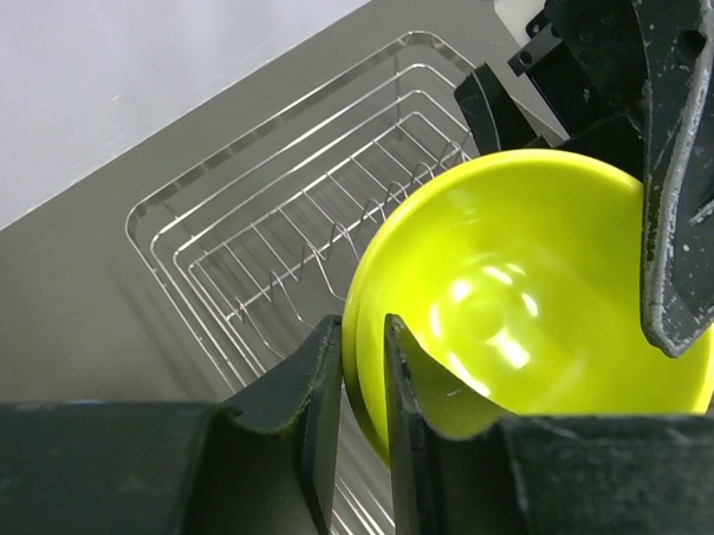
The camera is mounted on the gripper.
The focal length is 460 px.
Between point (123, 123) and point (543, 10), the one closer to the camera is point (543, 10).
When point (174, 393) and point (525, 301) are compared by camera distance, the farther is point (174, 393).
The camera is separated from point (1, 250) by 45.4 cm.
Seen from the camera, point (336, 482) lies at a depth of 36.8 cm.
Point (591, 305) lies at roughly 16.3 cm from the camera.
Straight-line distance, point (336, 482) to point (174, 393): 15.8 cm.
